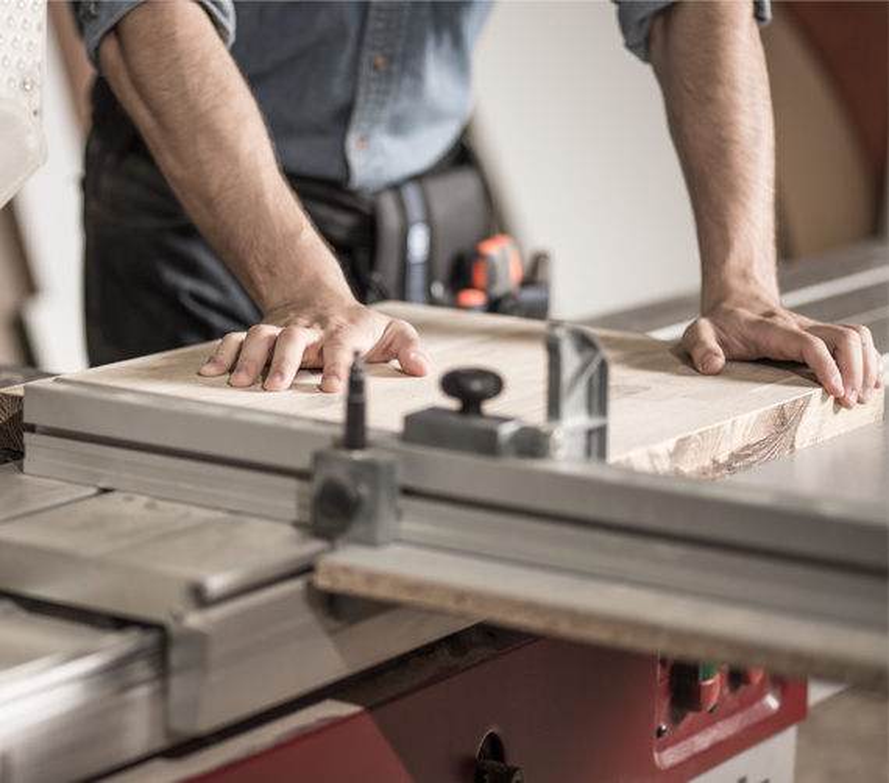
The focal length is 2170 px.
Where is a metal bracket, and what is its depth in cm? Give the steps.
Position in the image: (515, 435)
Opposite edges: (403, 439), (607, 387)
Size in the image = √((607 - 403)² + (439 - 387)²) = 211 px
Physical size ≈ 13.7 cm
Distance = focal length × physical size / size in the image = 2170 × 13.7 / 211 = 140.9 cm
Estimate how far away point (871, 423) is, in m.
1.725
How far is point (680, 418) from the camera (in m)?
1.578
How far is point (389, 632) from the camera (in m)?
1.456
